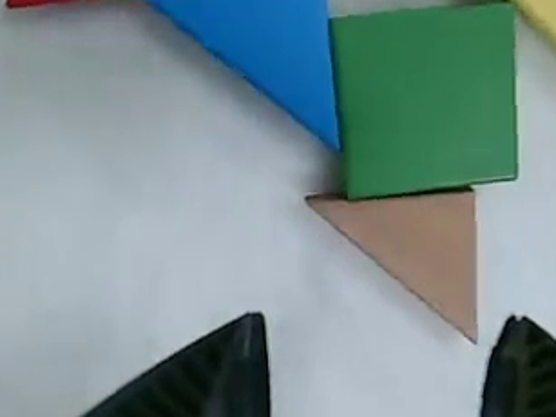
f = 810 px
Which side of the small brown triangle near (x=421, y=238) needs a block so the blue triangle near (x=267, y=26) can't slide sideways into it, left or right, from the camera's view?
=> left
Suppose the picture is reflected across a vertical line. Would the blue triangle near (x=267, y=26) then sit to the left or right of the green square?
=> right
